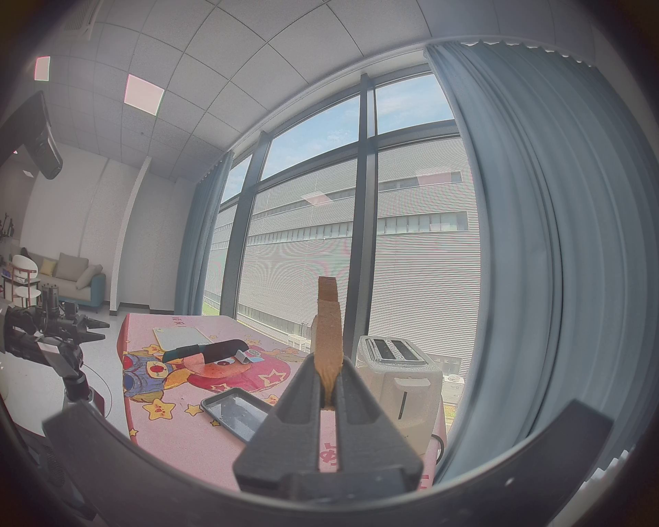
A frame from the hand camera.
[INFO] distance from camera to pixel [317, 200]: 1.30 meters.
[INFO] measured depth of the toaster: 0.20 meters.
